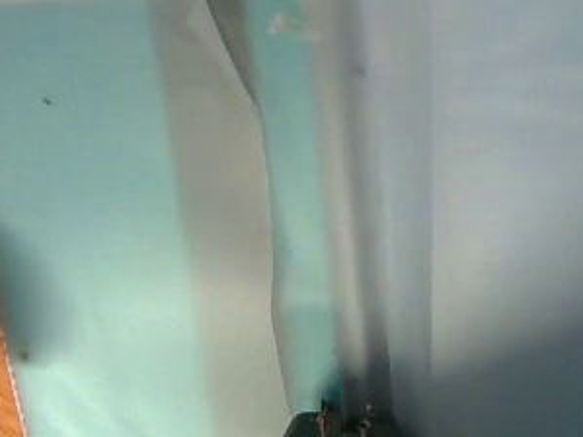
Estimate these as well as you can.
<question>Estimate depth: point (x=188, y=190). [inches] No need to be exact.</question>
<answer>around 4 inches</answer>
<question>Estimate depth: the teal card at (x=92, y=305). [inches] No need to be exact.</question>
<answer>around 4 inches</answer>
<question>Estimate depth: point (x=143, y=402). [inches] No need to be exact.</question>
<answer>around 4 inches</answer>
